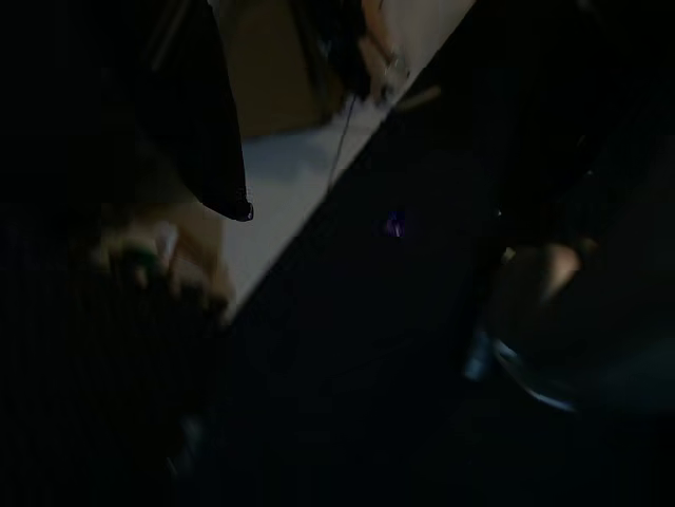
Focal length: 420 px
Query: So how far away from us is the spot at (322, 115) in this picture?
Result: roughly 67.8 cm
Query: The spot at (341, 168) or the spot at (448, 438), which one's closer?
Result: the spot at (448, 438)
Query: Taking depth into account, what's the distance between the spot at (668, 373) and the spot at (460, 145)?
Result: roughly 49.5 cm
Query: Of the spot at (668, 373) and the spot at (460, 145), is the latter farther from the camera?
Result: yes
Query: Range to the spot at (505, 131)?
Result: roughly 67.0 cm
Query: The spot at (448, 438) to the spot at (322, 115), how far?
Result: roughly 51.4 cm
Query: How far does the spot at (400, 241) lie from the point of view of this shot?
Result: roughly 63.6 cm
